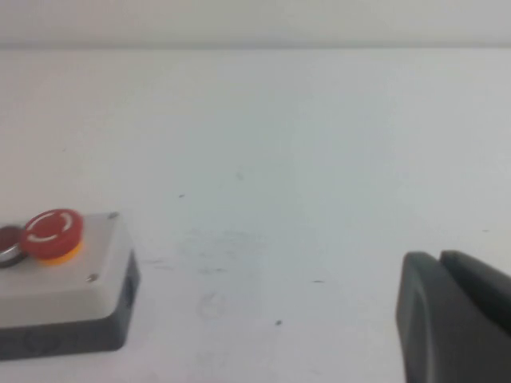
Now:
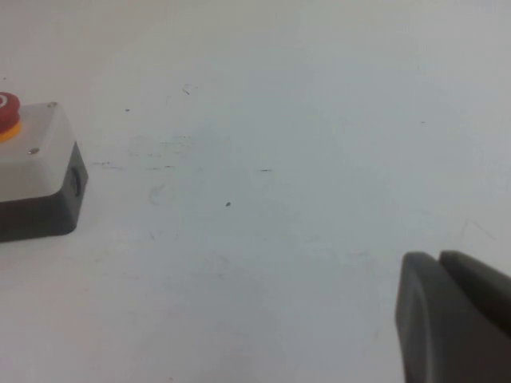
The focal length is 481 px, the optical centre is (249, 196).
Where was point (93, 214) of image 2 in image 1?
[144, 326]
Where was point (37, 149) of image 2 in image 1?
[96, 275]
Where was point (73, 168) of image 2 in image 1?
[127, 279]
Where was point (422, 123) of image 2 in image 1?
[488, 234]
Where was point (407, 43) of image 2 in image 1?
[469, 129]
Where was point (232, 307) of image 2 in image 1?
out of view
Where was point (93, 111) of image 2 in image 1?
[146, 196]
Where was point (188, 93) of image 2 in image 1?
[240, 179]
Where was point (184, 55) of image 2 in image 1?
[236, 132]
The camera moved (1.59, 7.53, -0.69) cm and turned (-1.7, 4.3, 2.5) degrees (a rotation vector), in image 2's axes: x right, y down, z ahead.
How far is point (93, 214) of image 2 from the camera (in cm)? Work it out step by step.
Same point in image 1: (144, 326)
Lens distortion: small
Without the rotation = (144, 326) rotated by (1.7, -4.3, -2.5) degrees = (112, 318)
Parallax in y = 318 − 214 = 104 px
Pixels from centre = 318 − 196 = 122 px
Depth = (focal length × move down − pixels from centre × move ahead) / parallax = (481 × 7.53 − 122 × (-0.69)) / 104 = (3621.93 − (-84.18)) / 104 = 3706.11 / 104 = 35.6 cm
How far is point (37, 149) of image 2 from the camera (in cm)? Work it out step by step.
Same point in image 1: (96, 275)
Lens distortion: small
Without the rotation = (96, 275) rotated by (1.7, -4.3, -2.5) degrees = (59, 270)
Parallax in y = 270 − 149 = 121 px
Pixels from centre = 270 − 196 = 74 px
Depth = (focal length × move down − pixels from centre × move ahead) / parallax = (481 × 7.53 − 74 × (-0.69)) / 121 = (3621.93 − (-51.06)) / 121 = 3672.99 / 121 = 30.4 cm
